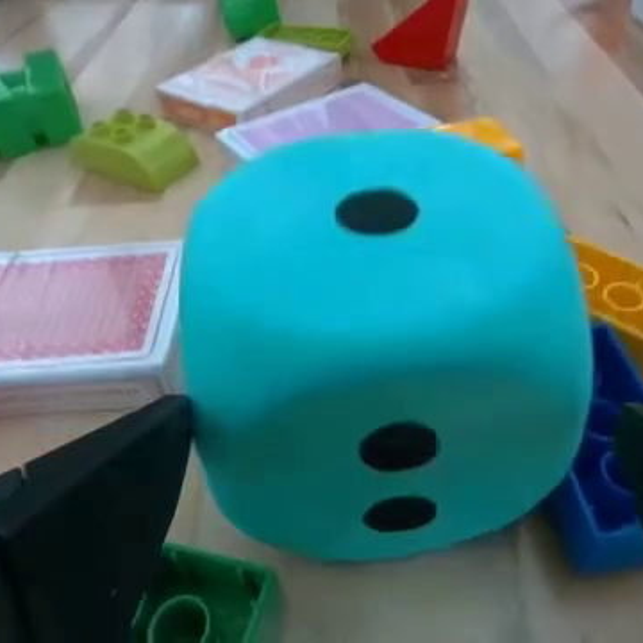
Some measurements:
Q1. How far does the camera sit from the cyan die (centimetres)?
A1. 9.2 cm

Q2. Does the cyan die fit in 13 cm of space side to side?
A2. yep

